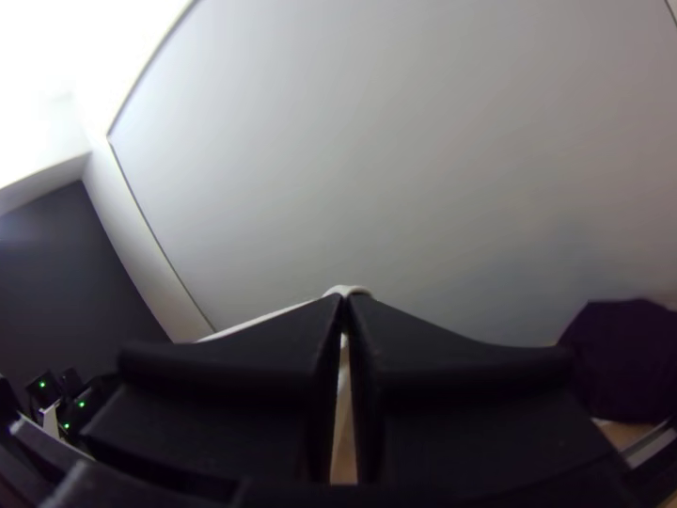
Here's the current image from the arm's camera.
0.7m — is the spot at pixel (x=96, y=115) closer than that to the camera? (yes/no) No.
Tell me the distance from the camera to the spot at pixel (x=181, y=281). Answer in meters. 1.265m.
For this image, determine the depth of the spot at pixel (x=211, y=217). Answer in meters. 1.007m.
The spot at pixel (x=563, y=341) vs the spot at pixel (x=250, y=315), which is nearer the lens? The spot at pixel (x=563, y=341).
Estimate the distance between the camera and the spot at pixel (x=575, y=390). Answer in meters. 0.417m.
